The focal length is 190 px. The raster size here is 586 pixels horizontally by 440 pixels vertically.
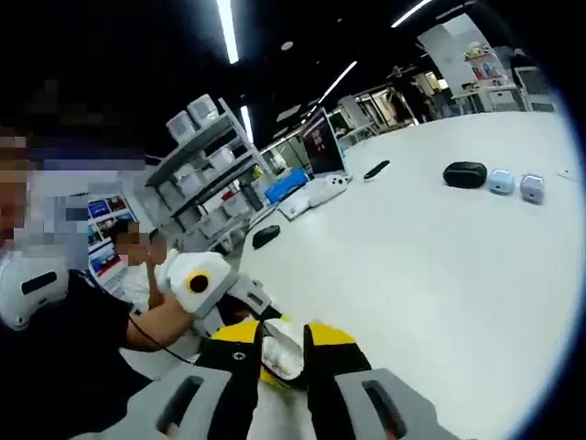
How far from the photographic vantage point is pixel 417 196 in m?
0.282

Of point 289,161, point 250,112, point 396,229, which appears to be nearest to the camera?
point 396,229

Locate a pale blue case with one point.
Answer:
(500, 181)

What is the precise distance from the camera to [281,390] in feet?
0.468

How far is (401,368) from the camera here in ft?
0.334

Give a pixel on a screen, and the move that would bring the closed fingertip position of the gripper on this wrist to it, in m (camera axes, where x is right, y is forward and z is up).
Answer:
(320,142), offset (0.119, 0.535, 0.389)

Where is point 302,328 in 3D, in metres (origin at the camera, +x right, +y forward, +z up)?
(0.019, 0.208, -0.114)

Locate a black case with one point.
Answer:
(464, 174)

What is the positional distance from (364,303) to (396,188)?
0.946 ft

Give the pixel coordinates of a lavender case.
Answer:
(531, 188)

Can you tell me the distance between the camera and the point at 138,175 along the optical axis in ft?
6.464

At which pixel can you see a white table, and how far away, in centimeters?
[412,266], 18.2 centimeters

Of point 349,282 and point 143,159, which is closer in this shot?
point 349,282

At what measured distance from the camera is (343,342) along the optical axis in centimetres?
8.0

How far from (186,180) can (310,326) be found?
7.814 feet

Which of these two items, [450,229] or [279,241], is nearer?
[450,229]

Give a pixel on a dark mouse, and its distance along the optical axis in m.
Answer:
[265,236], 0.559 m

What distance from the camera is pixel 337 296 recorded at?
221mm

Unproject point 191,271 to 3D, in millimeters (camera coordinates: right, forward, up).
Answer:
(-98, 182, -42)

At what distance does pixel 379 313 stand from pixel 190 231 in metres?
2.229

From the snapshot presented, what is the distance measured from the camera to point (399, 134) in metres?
0.847

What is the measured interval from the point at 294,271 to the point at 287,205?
45.1cm

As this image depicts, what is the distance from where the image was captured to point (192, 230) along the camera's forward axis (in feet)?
6.762
